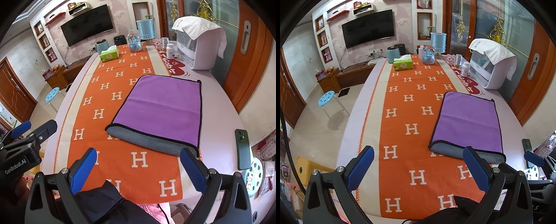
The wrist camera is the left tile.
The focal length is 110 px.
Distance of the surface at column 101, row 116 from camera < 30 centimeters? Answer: No
